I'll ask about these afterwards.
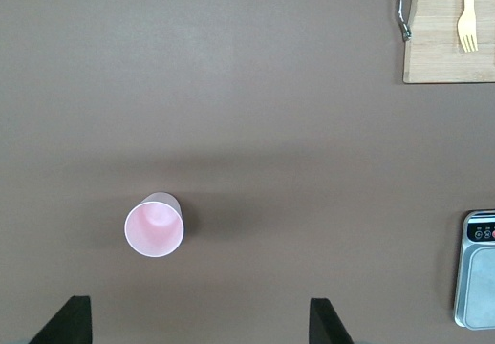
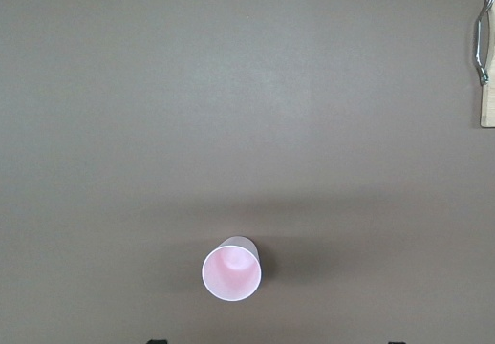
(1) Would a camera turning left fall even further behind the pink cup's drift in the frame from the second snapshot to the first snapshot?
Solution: no
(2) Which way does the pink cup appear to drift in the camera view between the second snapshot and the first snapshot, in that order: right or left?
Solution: left
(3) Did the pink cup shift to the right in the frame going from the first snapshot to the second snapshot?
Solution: yes
